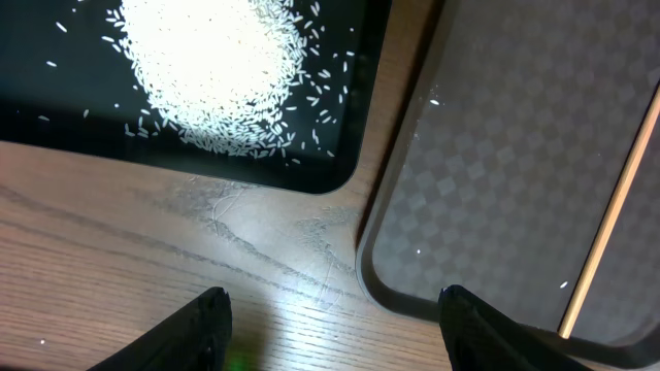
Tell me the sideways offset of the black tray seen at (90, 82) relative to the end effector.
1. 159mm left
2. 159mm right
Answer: 1
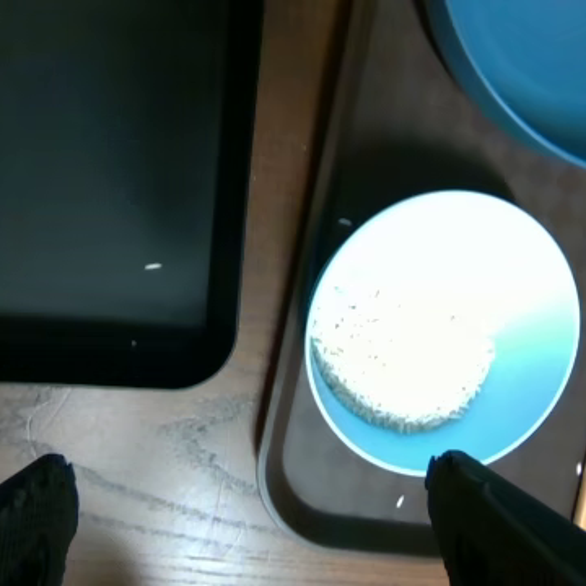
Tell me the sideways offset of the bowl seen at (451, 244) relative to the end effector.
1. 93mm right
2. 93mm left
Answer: 1
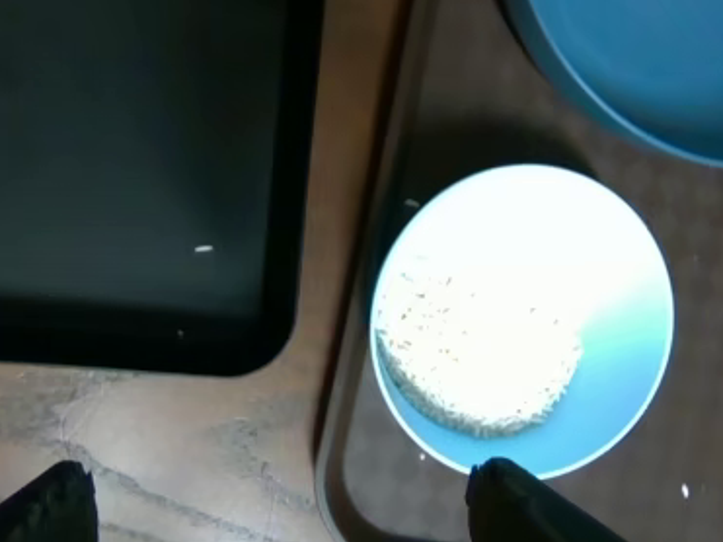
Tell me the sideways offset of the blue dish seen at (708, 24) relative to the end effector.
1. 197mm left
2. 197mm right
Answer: 2
